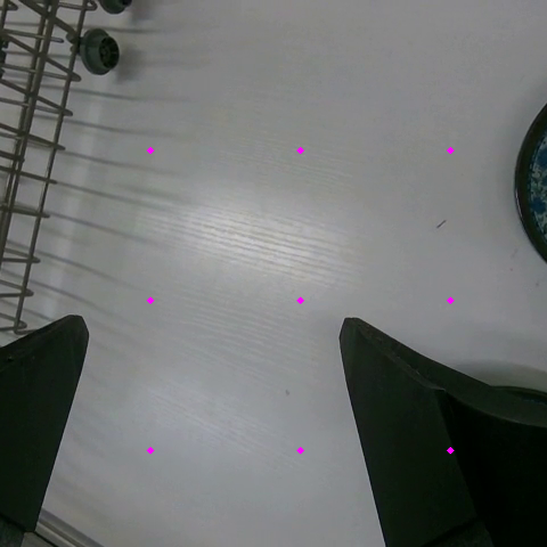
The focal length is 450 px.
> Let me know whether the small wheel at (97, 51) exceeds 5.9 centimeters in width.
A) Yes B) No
B)
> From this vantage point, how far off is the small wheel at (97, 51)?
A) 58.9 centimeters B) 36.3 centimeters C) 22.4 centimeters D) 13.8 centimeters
B)
